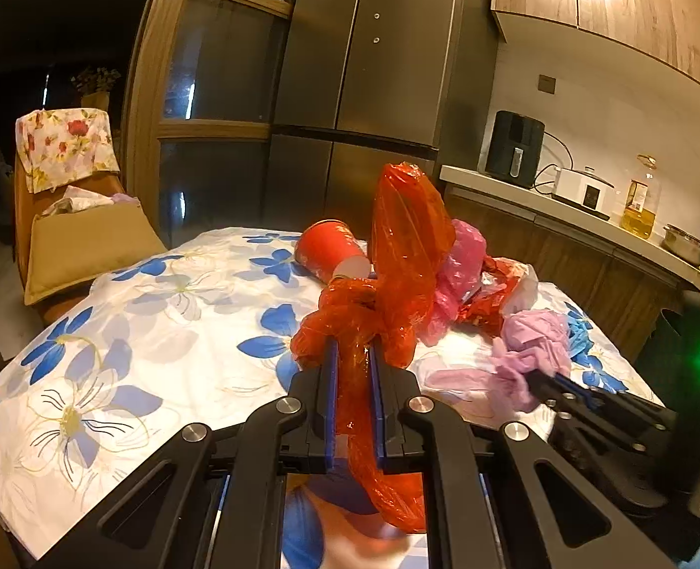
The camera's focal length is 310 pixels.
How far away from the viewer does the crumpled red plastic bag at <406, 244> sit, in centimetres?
10.5 cm
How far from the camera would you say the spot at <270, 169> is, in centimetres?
122.4 cm
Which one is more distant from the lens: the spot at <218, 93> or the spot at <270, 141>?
the spot at <270, 141>
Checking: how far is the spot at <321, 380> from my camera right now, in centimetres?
8.8 cm
